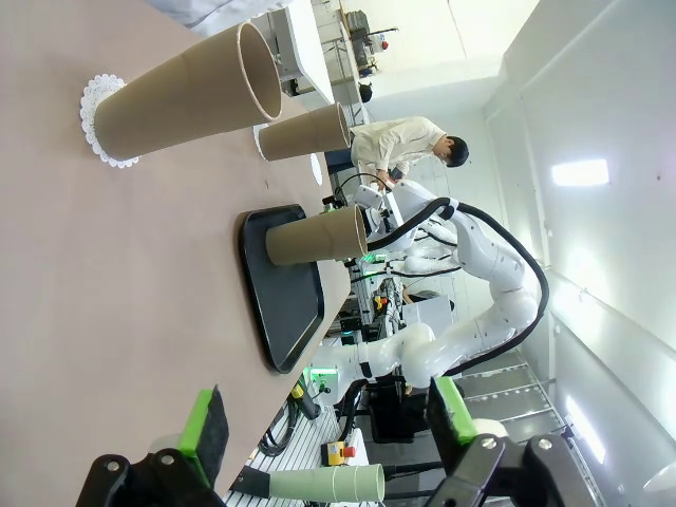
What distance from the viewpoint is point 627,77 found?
1.775 meters

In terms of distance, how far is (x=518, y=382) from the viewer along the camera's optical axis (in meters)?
3.833

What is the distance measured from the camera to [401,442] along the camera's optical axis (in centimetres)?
342.7

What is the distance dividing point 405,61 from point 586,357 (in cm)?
396.9

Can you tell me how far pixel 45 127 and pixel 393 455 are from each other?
3.943 meters

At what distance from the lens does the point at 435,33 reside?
13.842ft

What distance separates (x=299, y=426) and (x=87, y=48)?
39.98 inches

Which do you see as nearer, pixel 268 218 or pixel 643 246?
pixel 268 218

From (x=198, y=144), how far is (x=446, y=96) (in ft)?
13.100

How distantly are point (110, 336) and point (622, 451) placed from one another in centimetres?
369.7

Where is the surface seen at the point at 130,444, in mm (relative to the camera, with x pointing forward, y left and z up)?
(270, 171, -156)

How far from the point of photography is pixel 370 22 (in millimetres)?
4195

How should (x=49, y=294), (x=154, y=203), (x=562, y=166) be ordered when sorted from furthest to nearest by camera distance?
1. (x=562, y=166)
2. (x=154, y=203)
3. (x=49, y=294)

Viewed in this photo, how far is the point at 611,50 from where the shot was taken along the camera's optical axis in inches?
72.05

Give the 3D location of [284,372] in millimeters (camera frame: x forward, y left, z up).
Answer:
(601, 75, -180)

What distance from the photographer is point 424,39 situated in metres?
4.249

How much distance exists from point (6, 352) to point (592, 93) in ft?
10.787

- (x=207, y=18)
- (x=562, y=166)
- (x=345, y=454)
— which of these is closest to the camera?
(x=207, y=18)

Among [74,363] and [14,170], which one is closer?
[14,170]

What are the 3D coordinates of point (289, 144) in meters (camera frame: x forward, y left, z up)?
(0.664, 0.074, 0.211)

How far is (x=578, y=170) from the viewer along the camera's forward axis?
2.713 meters

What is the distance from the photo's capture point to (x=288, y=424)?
93.0 cm

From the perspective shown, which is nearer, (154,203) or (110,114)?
(110,114)
